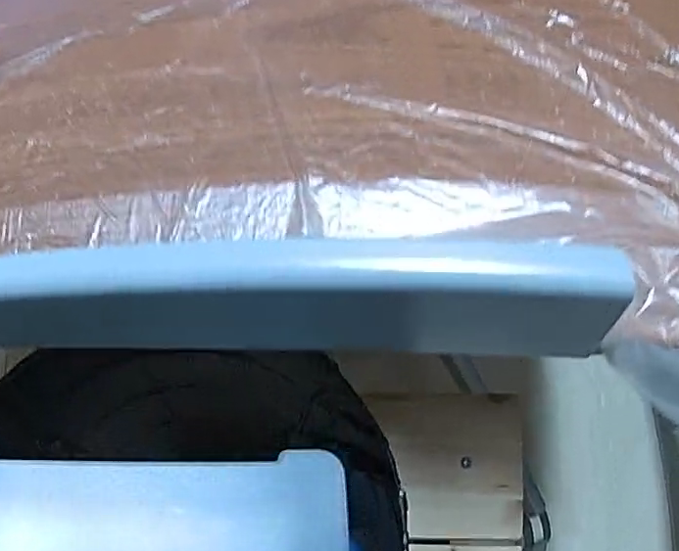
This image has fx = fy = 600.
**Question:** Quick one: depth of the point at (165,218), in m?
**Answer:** 0.161 m

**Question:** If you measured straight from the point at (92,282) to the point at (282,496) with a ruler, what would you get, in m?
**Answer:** 0.068 m

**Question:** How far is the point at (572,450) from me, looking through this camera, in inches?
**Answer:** 35.6 in

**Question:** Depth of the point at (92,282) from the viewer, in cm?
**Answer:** 13.1 cm

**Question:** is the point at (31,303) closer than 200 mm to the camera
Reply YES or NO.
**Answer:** YES

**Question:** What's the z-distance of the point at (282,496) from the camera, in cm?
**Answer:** 9.9 cm

